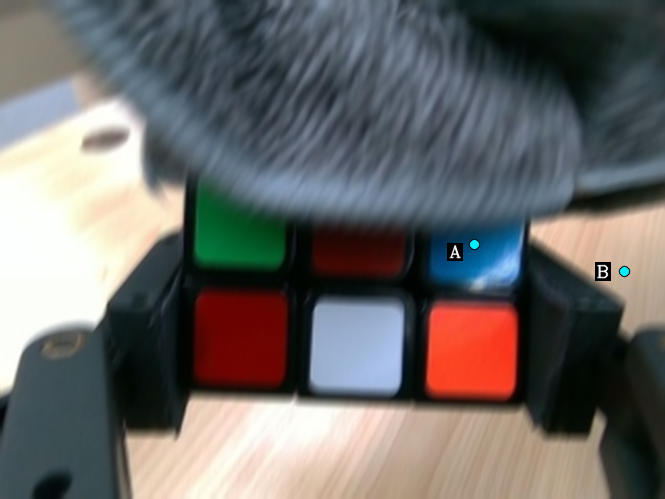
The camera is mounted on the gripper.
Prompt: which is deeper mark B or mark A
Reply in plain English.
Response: For mark B versus mark A, the deeper object is mark B.

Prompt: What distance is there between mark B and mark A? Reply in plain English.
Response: Between mark B and mark A, the distance is 0.257 metres.

